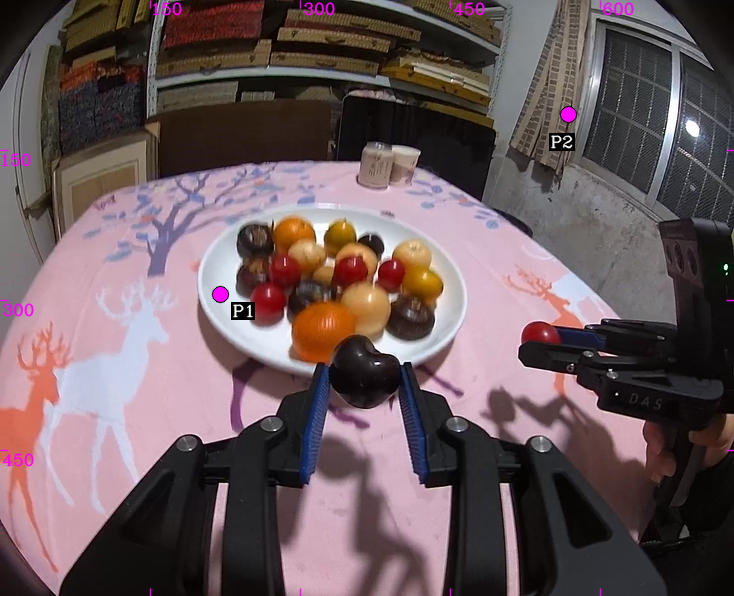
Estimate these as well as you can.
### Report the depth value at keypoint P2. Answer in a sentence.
By my estimate, keypoint P2 is 89.7 cm from the camera.

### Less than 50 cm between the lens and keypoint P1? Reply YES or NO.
YES

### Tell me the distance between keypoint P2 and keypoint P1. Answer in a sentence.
The actual distance between keypoint P2 and keypoint P1 is close to 164.1 cm.

